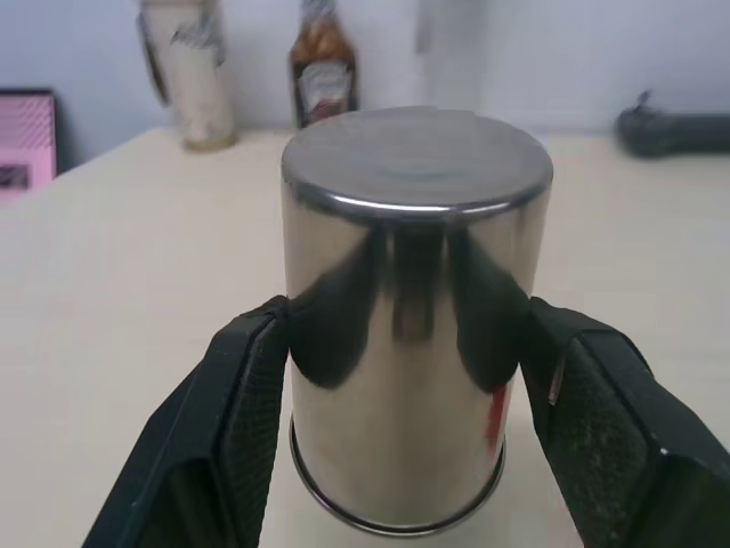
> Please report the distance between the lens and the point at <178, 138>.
The depth is 0.58 meters.
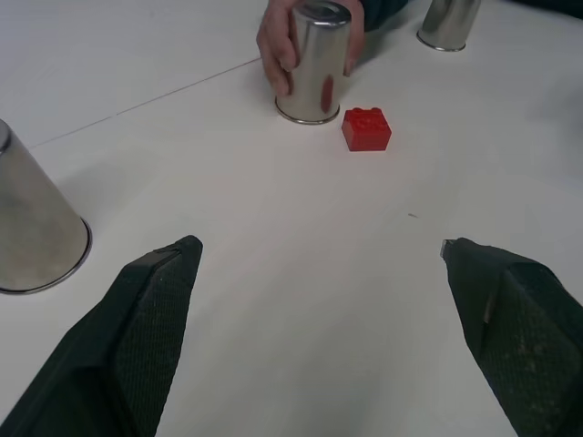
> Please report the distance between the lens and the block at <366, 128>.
The depth is 0.29 meters.
